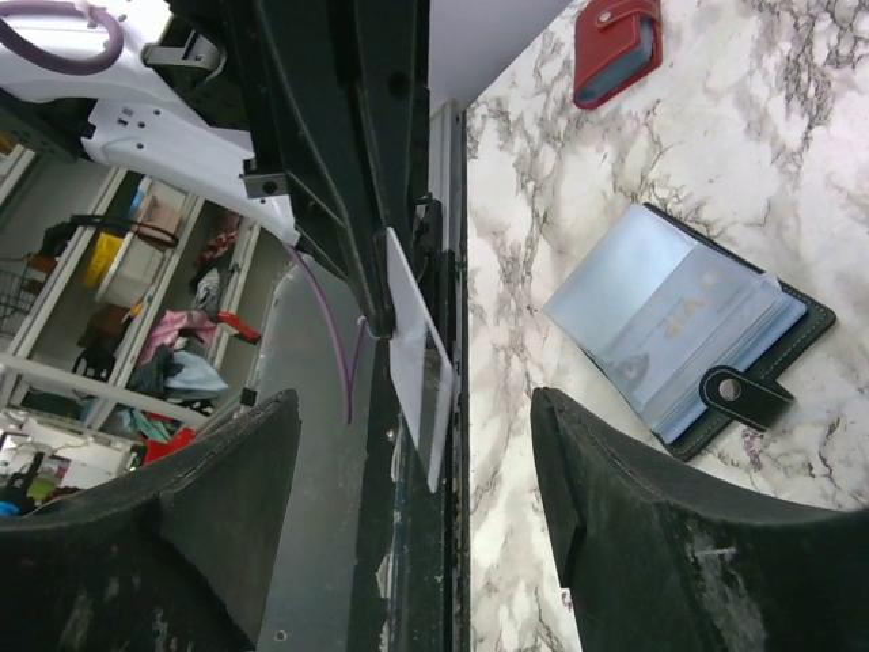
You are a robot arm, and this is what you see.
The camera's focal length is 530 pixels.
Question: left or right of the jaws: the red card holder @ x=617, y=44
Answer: Looks like right.

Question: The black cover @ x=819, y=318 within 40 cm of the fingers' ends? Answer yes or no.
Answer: Yes.

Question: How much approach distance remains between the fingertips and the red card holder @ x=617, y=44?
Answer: Close to 37.1 cm.

